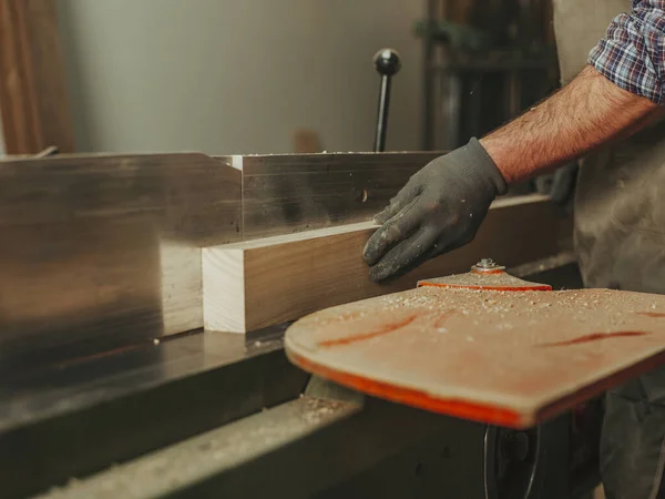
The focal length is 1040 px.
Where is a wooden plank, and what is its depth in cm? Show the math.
Location: (345, 273)
Edges: (205, 293), (568, 226)
Size in the image = sqrt((568 - 205)^2 + (293 - 226)^2) = 369 px
True size ≈ 37.8 cm
Distance = focal length * true size / size in the image = 1040 * 37.8 / 369 = 106.5 cm
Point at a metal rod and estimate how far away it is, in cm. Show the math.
Location: (387, 73)
Edges: (379, 151), (388, 49)
Size in the image = sqrt((388 - 379)^2 + (151 - 49)^2) = 102 px
True size ≈ 13.4 cm
Distance = focal length * true size / size in the image = 1040 * 13.4 / 102 = 136.6 cm
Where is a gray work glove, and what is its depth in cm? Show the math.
Location: (435, 212)
Edges: (369, 272), (491, 159)
Size in the image = sqrt((491 - 369)^2 + (272 - 159)^2) = 166 px
True size ≈ 18.3 cm
Distance = focal length * true size / size in the image = 1040 * 18.3 / 166 = 114.7 cm
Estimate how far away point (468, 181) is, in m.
1.16
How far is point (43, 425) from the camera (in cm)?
81.9
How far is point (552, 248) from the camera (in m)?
1.45
